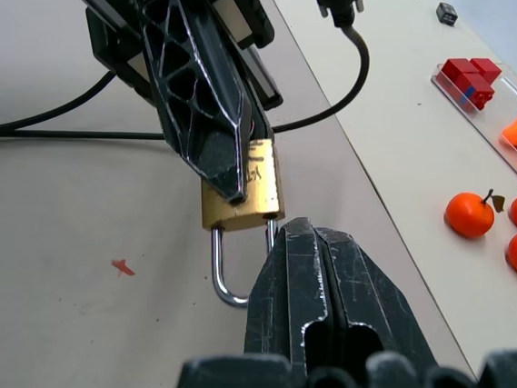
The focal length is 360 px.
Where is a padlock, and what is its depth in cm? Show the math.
Pixel: (263, 207)
Endpoints: (207, 229), (278, 219)
Size in pixels = sqrt((278 - 207)^2 + (229 - 219)^2) = 72 px
Physical size ≈ 2.2 cm
Distance from the camera = focal length * physical size / size in pixels = 360 * 2.2 / 72 = 11.0 cm
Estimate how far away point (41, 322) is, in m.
0.19
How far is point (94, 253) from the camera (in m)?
0.22
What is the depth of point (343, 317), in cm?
6.2
